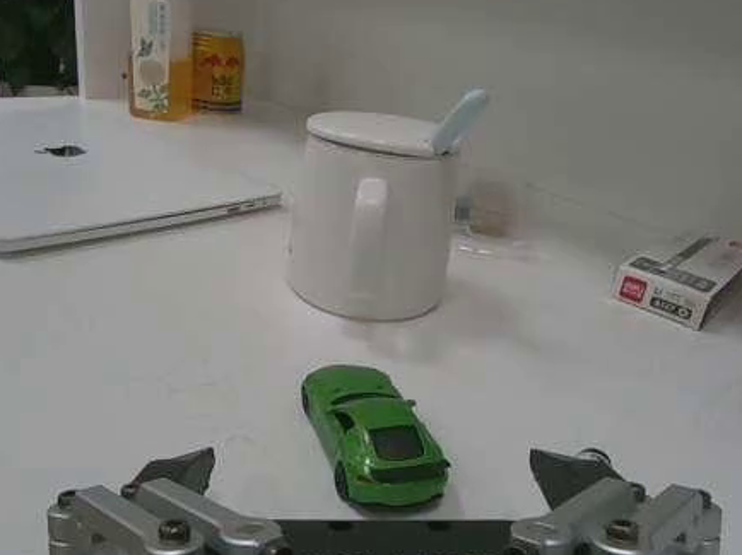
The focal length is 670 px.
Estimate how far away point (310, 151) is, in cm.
34.6
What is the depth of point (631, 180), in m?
0.58
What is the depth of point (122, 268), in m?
0.38
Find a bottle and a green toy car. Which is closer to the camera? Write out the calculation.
Bottle: at (161, 60), depth ≈ 69.4 cm
Green toy car: at (388, 461), depth ≈ 22.4 cm
Comparison: 22.4 < 69.4
Answer: green toy car
